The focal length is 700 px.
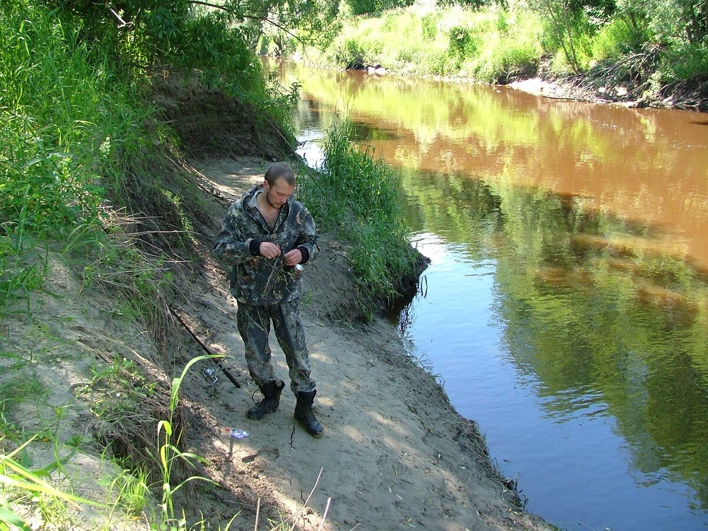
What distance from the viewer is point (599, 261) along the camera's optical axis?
34.1ft

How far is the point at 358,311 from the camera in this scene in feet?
26.0

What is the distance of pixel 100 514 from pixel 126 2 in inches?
248

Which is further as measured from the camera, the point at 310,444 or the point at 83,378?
the point at 310,444

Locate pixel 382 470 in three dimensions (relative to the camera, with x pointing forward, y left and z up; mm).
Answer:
(4562, -187, -1338)

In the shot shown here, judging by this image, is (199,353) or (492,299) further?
(492,299)

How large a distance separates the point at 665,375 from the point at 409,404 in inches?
117

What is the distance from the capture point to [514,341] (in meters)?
7.82

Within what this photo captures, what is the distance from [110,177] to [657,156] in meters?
15.3

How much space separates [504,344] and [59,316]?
527 centimetres

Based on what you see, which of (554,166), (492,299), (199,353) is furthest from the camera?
(554,166)

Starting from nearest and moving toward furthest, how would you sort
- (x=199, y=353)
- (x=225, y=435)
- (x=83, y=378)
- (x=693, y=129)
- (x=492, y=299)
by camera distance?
(x=83, y=378), (x=225, y=435), (x=199, y=353), (x=492, y=299), (x=693, y=129)

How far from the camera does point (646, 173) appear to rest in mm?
15773

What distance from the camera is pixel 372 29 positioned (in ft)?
138

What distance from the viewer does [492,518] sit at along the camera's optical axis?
4590mm

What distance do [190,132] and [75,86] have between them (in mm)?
4518

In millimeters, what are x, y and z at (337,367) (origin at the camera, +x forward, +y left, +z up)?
(5977, 139, -869)

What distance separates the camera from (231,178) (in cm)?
960

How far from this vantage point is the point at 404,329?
8352 mm

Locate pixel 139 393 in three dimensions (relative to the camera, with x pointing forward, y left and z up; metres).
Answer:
(3.36, 1.03, -0.61)

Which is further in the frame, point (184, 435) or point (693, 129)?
point (693, 129)

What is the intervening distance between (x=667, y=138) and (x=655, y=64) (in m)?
6.08

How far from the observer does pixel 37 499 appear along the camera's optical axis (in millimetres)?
2408
